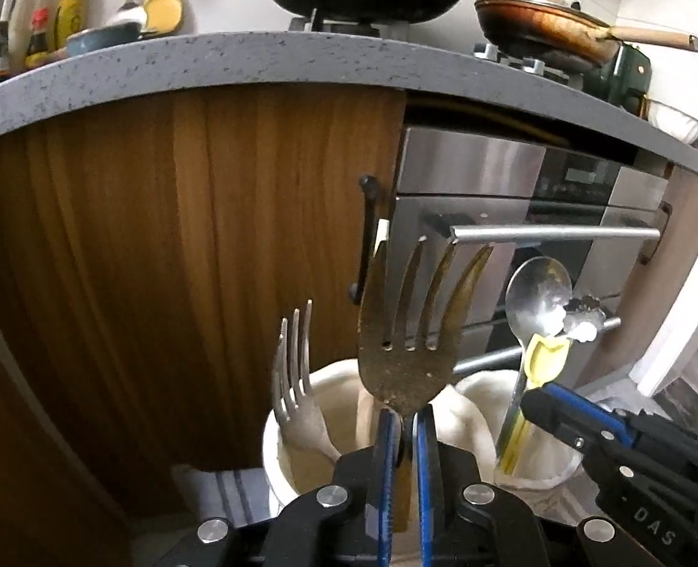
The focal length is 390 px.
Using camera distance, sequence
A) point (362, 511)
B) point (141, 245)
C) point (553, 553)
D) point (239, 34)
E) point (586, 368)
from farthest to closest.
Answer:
point (586, 368) → point (141, 245) → point (239, 34) → point (362, 511) → point (553, 553)

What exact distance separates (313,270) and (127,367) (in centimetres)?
24.8

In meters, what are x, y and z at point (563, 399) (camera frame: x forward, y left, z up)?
(0.167, -0.107, -0.057)

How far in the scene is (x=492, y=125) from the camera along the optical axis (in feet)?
1.411

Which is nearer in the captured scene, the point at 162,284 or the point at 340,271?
the point at 162,284

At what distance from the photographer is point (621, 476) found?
0.106 m

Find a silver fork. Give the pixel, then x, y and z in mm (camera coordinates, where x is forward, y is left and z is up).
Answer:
(294, 388), at (132, 20, -36)

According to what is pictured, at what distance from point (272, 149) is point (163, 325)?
0.215 m

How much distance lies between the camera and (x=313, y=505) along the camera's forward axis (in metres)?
0.073

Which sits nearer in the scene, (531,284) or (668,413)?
(531,284)

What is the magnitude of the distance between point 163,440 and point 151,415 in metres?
0.056

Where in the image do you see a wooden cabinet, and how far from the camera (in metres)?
[159,225], 0.331 metres

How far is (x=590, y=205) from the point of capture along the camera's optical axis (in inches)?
20.36

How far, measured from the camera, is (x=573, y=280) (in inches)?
23.98

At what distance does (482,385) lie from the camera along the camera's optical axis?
20.4 centimetres

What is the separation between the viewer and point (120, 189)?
0.979ft

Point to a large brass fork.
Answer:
[411, 338]

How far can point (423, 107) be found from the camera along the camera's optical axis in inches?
15.81

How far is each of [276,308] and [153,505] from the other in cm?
45.6

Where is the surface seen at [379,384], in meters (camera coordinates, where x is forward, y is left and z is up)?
(0.116, -0.009, -0.031)

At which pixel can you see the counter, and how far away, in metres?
[222, 61], 0.252 metres
